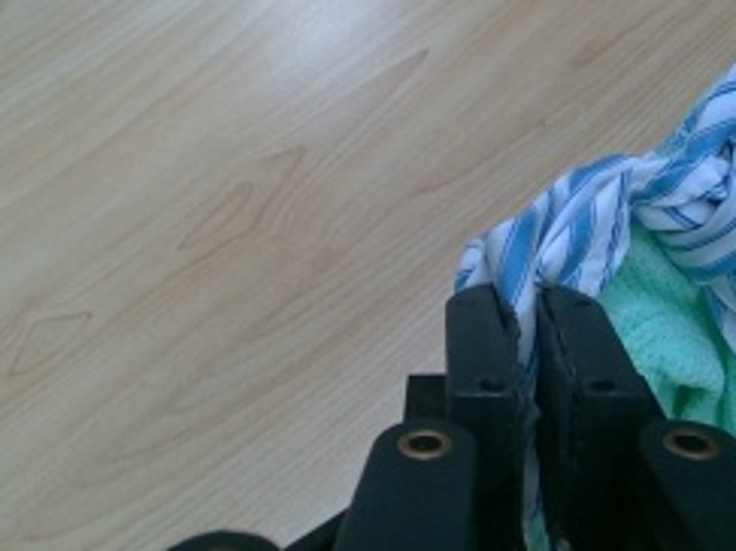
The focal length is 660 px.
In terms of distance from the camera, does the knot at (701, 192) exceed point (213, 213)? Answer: Nope.
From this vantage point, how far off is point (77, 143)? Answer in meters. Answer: Approx. 0.28 m.
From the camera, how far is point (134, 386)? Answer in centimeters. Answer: Approx. 22 cm.
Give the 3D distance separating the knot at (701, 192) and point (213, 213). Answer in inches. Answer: Approx. 8 in.
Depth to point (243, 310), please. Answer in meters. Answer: Approx. 0.23 m.
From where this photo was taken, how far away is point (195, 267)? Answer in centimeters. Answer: Approx. 24 cm.
